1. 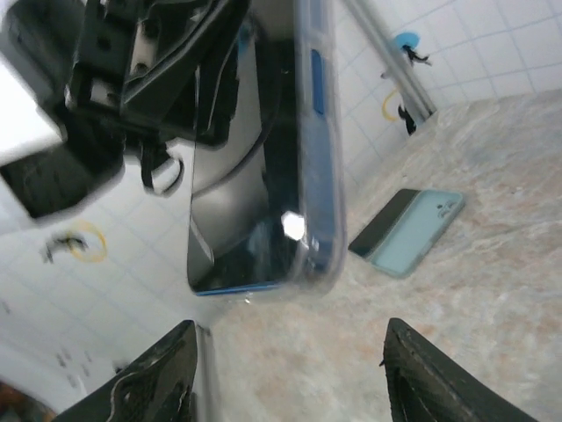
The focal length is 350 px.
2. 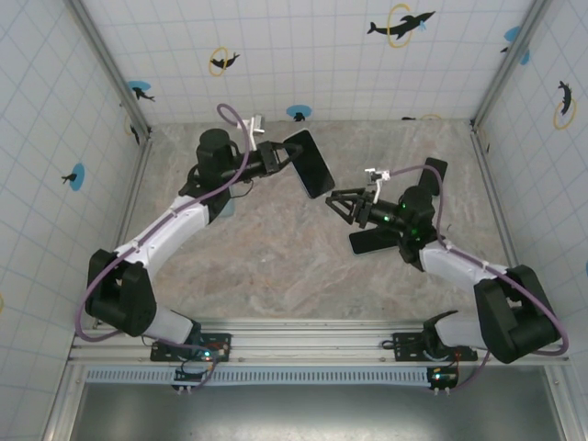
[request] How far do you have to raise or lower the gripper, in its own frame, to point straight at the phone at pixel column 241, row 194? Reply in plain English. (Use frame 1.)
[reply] In the wrist camera image, the vertical offset of the phone at pixel column 241, row 194 from the gripper's pointing line is 3.2 centimeters up.
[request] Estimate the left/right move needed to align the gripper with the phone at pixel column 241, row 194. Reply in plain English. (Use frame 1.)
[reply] Centering the tool tip on the phone at pixel column 241, row 194 calls for a sideways translation of 1.5 centimeters left.
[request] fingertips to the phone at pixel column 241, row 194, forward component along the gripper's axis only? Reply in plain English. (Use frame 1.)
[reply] Along where the gripper points, the separation between its tips and the phone at pixel column 241, row 194 is 2.6 centimeters.
